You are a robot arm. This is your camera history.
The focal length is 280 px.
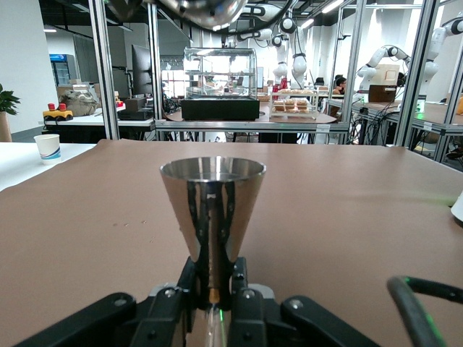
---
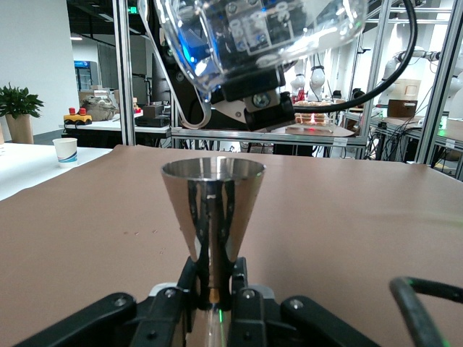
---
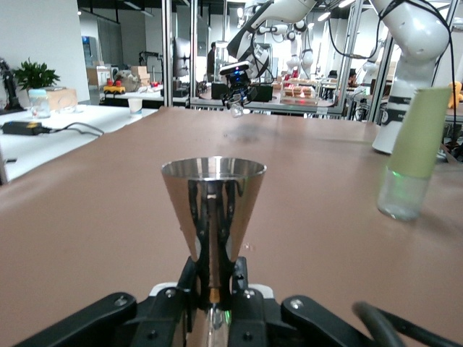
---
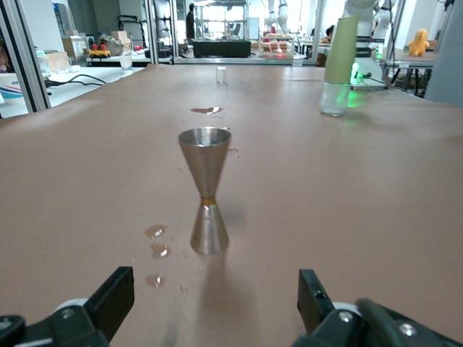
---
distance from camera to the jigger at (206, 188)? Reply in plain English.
It's roughly 10.1 inches from the lens.

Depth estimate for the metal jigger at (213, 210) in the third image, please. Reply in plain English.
Estimated at 4.1 inches.

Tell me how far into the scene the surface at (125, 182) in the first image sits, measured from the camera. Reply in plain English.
Depth: 27.4 inches.

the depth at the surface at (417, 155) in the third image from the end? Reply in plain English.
The depth is 42.5 inches.

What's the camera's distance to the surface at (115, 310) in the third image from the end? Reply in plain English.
4.1 inches from the camera.

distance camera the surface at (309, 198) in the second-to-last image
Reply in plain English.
Depth: 23.0 inches.

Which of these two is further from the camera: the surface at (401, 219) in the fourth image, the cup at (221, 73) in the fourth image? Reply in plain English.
I think the cup at (221, 73) in the fourth image.

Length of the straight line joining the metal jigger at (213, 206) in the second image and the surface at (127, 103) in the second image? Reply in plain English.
~43.5 inches

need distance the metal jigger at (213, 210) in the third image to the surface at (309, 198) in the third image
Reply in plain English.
They're about 20.0 inches apart.

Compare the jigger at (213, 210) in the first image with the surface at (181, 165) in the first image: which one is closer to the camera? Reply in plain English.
The jigger at (213, 210) in the first image is closer.

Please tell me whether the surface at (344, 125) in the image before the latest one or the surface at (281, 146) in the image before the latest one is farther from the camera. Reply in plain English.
The surface at (344, 125) in the image before the latest one, it's more distant.

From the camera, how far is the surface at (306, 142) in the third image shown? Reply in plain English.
Around 41.0 inches.

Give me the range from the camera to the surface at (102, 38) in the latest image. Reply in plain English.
Estimated at 93.8 inches.

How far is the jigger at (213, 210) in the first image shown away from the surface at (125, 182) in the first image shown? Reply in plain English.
approx 25.5 inches

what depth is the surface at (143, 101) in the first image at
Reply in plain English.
Looks like 75.7 inches.

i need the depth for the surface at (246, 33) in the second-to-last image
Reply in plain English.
Looks like 43.3 inches.

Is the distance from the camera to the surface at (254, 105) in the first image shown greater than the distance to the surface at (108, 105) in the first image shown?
Yes

